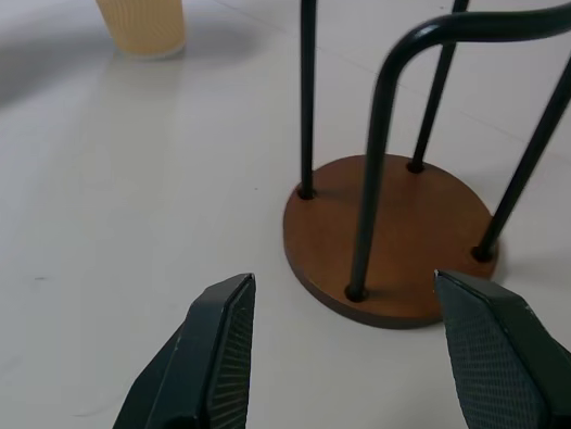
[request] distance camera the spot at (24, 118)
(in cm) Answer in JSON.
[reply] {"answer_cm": 28.9}
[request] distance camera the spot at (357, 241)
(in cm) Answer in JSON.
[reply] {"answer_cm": 15.4}
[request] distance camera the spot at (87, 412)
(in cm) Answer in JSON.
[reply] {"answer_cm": 16.0}
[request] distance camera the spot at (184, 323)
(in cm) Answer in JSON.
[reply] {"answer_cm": 7.5}
